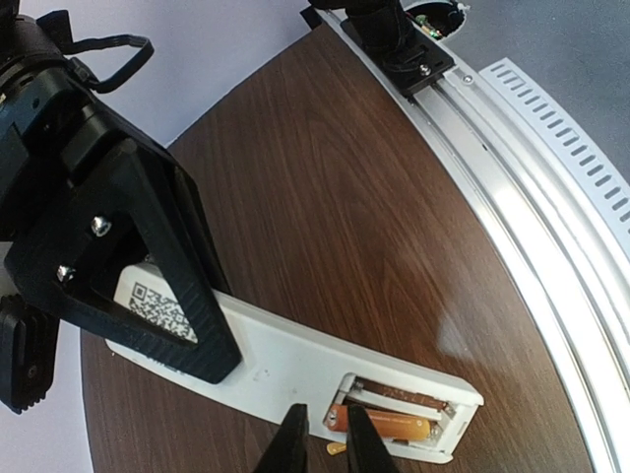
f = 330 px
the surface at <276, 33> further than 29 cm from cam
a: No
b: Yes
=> b: Yes
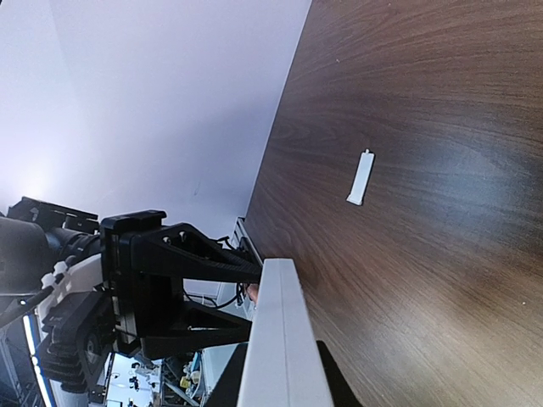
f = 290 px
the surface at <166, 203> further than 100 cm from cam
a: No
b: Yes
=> a: No
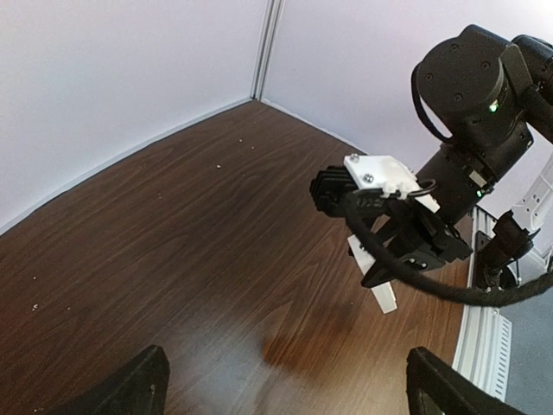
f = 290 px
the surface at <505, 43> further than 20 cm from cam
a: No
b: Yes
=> a: No
